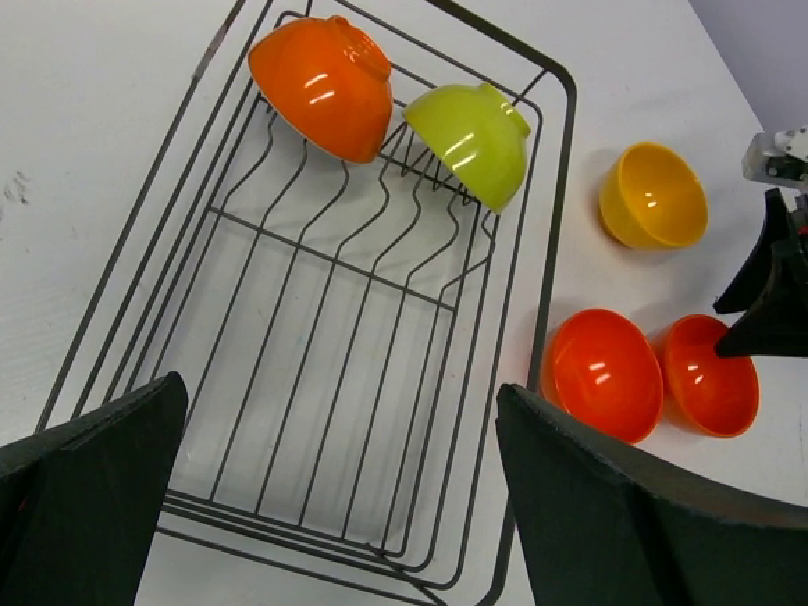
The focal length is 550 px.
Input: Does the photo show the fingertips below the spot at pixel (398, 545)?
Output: no
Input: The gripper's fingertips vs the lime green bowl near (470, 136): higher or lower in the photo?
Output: lower
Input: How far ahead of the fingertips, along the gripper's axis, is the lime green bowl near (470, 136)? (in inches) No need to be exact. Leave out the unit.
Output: 10
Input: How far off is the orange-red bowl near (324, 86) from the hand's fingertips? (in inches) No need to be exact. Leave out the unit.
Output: 11
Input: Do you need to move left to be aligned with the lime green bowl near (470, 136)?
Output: no
